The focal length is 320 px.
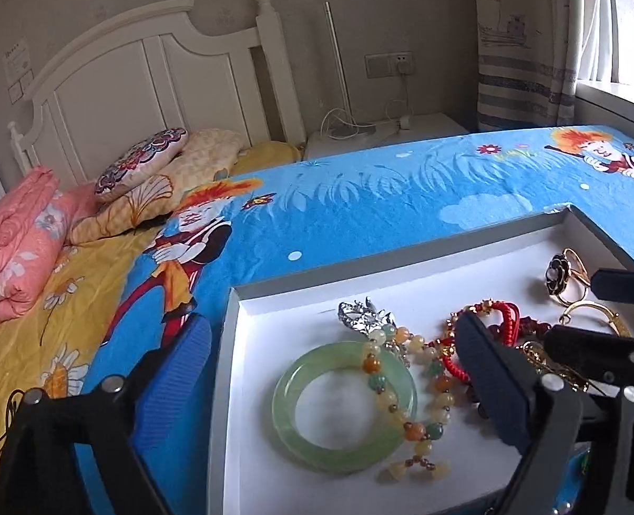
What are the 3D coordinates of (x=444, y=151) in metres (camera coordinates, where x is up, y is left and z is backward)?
(0.150, -0.183, -0.423)

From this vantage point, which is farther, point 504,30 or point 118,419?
point 504,30

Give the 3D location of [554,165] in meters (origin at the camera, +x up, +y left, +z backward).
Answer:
(0.116, -0.316, -0.334)

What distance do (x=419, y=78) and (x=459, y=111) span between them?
21.1 centimetres

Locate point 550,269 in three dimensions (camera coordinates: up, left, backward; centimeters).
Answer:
(-1.2, -16.5, -18.7)

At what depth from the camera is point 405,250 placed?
229 millimetres

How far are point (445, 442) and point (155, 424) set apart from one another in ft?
0.465

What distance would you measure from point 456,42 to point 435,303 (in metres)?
1.131

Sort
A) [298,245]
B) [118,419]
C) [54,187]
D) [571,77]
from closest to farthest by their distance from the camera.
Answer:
[118,419], [298,245], [571,77], [54,187]

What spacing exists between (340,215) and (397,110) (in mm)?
919

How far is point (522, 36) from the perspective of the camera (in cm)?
59.2

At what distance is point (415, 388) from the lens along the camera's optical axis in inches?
6.21

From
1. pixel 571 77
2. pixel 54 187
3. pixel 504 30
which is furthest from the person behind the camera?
pixel 54 187

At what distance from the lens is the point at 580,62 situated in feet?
1.407

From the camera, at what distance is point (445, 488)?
4.82 inches

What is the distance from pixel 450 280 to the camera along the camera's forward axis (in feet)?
0.754

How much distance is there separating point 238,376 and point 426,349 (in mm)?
120

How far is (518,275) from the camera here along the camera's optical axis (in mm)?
215

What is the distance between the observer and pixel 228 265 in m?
0.315

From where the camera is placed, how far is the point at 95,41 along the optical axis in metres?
0.850

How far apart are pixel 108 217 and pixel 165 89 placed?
0.541 metres

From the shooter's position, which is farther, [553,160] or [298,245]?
[553,160]

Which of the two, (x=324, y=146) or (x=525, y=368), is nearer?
(x=525, y=368)
